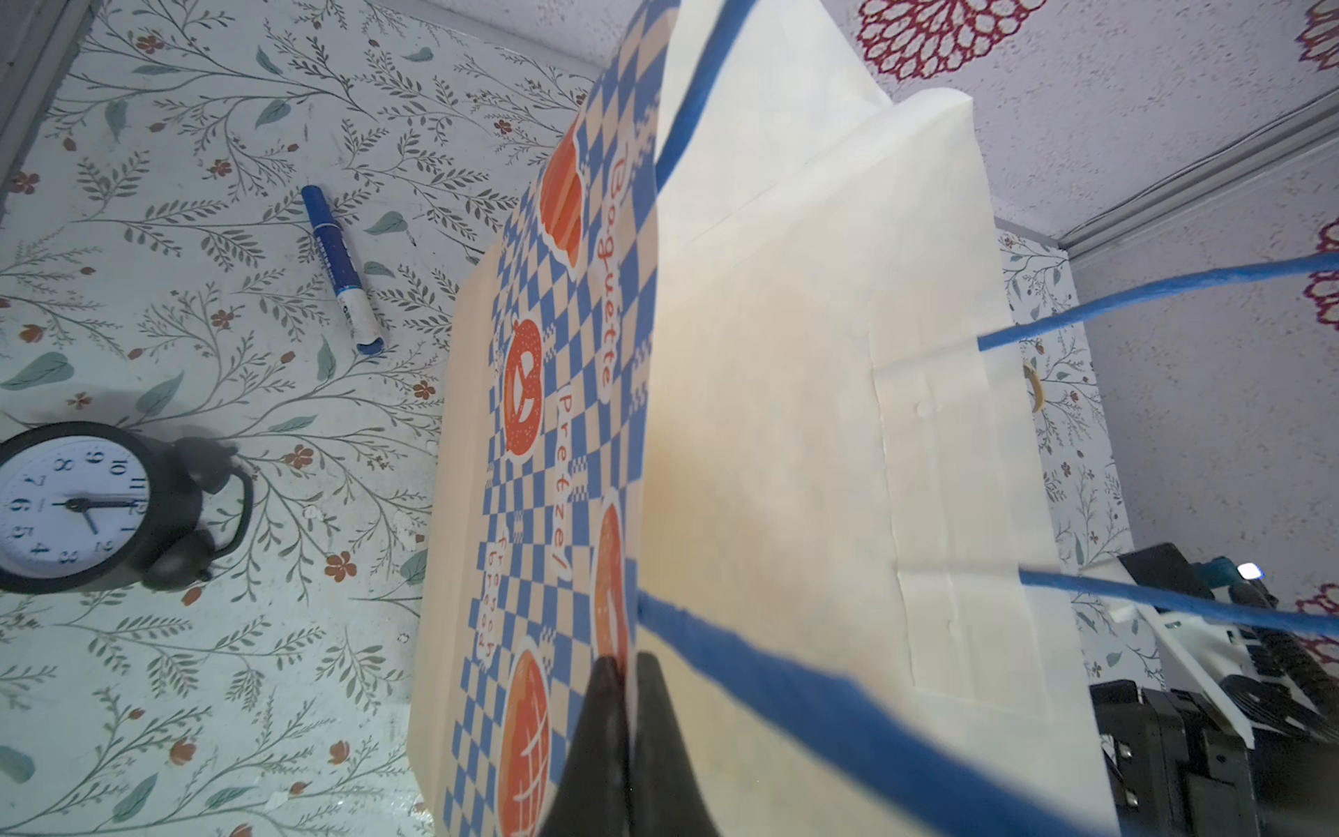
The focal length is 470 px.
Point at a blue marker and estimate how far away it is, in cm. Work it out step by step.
Pixel: (351, 294)
Opposite edges: (306, 185), (375, 354)
Apparent size = √((375 - 306)² + (354 - 185)²) = 183 px
Real size ≈ 13.4 cm
Distance = focal length × real size / apparent size = 470 × 13.4 / 183 = 34.4 cm
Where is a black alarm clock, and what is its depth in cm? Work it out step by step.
Pixel: (100, 489)
Opposite edges: (126, 431), (126, 585)
Apparent size = 585 - 431 = 154 px
Real size ≈ 8.2 cm
Distance = focal length × real size / apparent size = 470 × 8.2 / 154 = 25.0 cm
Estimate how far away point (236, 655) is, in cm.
28.7
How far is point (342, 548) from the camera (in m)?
0.317
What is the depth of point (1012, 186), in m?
0.647
